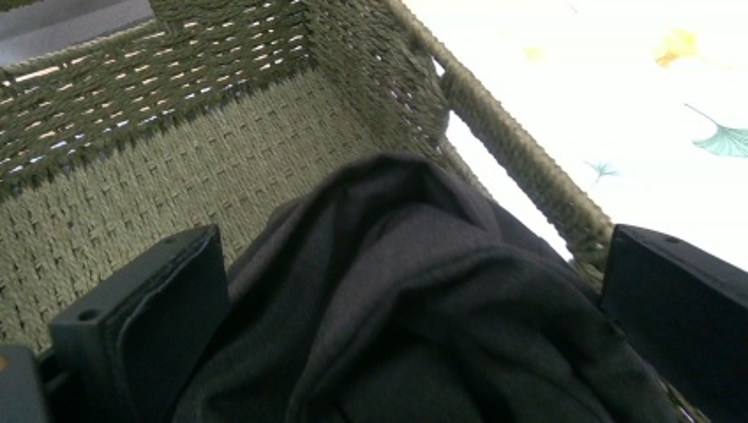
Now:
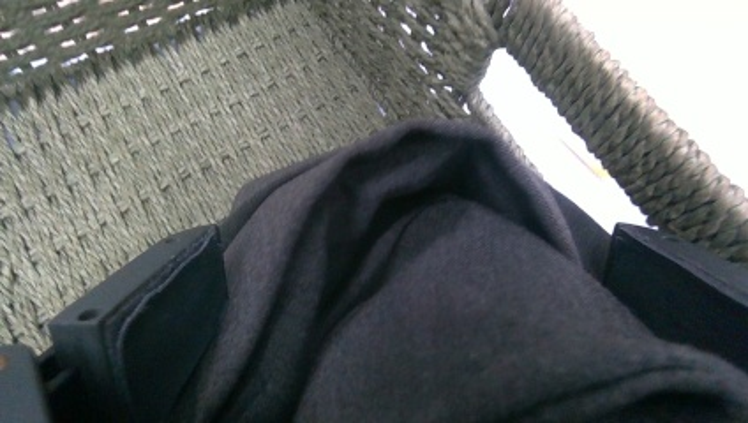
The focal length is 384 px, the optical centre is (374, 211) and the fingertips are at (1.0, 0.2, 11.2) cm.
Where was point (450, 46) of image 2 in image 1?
[422, 108]
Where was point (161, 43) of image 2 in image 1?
[210, 105]
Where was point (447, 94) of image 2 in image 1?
[424, 140]
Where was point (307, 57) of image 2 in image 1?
[322, 113]
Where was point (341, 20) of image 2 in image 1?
[348, 85]
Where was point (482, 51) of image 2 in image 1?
[440, 112]
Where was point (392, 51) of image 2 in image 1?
[385, 109]
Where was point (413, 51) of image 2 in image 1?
[399, 110]
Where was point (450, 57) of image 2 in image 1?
[423, 114]
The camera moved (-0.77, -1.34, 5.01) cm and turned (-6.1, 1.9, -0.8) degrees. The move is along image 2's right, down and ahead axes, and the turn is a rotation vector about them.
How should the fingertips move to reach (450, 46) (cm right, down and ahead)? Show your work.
Same point in image 1: (422, 108)
Lens distortion: small
Without the rotation = (422, 108) rotated by (6.1, -1.9, 0.8) degrees = (412, 64)
Parallax in x = 412 - 450 = -38 px
Pixels from centre = 412 - 374 = 38 px
Depth = (focal length * move right - pixels from centre * move ahead) / parallax = (384 * (-0.77) - 38 * 5.01) / (-38) = (-295.68 - 190.38) / (-38) = -486.06 / (-38) = 12.8 cm
Right of the camera = (x - centre x) * depth / focal length = (450 - 374) * 12.8 / 384 = 2.5 cm
Down from the camera = (y - centre y) * depth / focal length = (46 - 211) * 12.8 / 384 = -5.5 cm
From the fingertips = (right, down, depth) - fingertips = (2.5, -5.5, 12.8) - (1.0, 0.2, 11.2) = (1.5, -5.7, 1.6) cm
Would closing now pinch that exact spot? no
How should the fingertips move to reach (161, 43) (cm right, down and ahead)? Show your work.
Same point in image 1: (210, 105)
Lens distortion: small
Without the rotation = (210, 105) rotated by (6.1, -1.9, 0.8) degrees = (190, 55)
Parallax in x = 190 - 161 = 29 px
Pixels from centre = 190 - 374 = -184 px
Depth = (focal length * move right - pixels from centre * move ahead) / parallax = (384 * (-0.77) - (-184) * 5.01) / 29 = (-295.68 - (-921.84)) / 29 = 626.16 / 29 = 21.6 cm
Right of the camera ≈ -12.1 cm
Down from the camera ≈ -9.6 cm
From the fingertips = (right, down, depth) - fingertips = (-12.1, -9.6, 21.6) - (1.0, 0.2, 11.2) = (-13.1, -9.8, 10.4) cm
Would closing now pinch that exact spot? no
